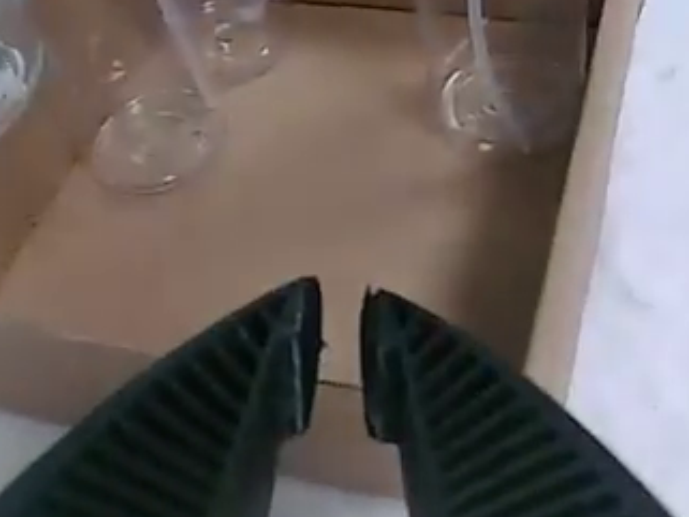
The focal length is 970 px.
In this photo, of the spot at pixel (211, 202) and the box near (591, 149), the more distant one is the spot at pixel (211, 202).
Comparing the spot at pixel (342, 307) with the spot at pixel (417, 481), the nearer to the camera is the spot at pixel (417, 481).
In camera coordinates, the spot at pixel (357, 213) has a depth of 26.3 cm.
